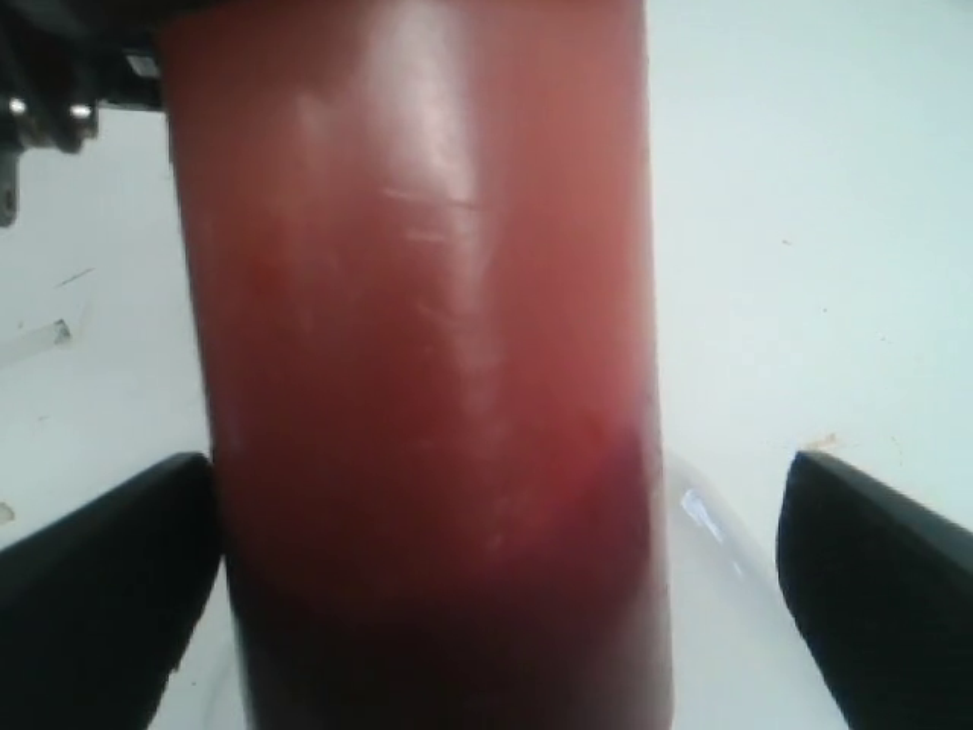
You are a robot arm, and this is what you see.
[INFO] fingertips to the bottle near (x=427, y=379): 1.8in
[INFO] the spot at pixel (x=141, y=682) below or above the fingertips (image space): below
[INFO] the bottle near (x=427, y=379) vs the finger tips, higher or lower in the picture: higher
